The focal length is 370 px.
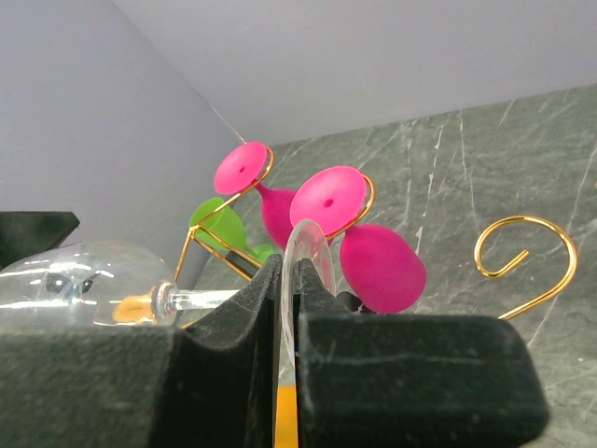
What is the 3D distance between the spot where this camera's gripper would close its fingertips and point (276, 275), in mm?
23

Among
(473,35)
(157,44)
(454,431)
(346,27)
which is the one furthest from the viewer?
(157,44)

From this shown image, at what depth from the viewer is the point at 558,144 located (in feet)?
1.857

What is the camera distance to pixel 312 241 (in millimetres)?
164

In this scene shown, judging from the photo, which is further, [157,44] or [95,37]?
[157,44]

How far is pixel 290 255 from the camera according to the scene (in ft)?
0.467

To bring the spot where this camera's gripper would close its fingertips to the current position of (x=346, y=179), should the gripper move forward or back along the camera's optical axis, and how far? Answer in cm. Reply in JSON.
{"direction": "forward", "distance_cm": 17.6}

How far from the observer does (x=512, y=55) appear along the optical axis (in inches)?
23.58

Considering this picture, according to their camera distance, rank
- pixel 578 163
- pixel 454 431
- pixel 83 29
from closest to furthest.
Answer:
pixel 454 431
pixel 578 163
pixel 83 29

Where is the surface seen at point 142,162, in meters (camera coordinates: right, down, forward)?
(-0.355, -0.127, 0.793)

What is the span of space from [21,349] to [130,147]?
0.831 meters

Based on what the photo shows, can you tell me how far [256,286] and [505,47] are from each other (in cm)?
66.1

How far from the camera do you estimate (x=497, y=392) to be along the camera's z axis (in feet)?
0.101

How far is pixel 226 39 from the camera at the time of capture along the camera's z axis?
75.2 centimetres

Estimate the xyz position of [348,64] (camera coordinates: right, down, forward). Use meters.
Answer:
(0.084, -0.306, 0.716)

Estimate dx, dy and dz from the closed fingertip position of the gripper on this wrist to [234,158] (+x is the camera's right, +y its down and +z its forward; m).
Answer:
(-0.083, -0.093, 0.294)

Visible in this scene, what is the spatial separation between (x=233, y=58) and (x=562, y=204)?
67.4 centimetres

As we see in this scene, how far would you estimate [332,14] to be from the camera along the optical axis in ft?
2.087

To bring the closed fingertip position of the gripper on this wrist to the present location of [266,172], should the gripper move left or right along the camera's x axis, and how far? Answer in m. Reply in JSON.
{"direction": "left", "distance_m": 0.040}

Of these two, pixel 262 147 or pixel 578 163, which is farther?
pixel 578 163

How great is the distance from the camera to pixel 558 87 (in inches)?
24.42

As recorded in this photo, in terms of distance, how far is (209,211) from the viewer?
0.695 m

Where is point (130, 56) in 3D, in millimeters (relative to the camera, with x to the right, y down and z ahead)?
(-375, -352, 776)

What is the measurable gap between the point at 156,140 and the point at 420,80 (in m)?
0.573

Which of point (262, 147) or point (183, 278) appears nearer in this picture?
point (262, 147)

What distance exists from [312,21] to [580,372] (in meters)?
0.657

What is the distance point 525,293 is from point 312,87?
569 millimetres
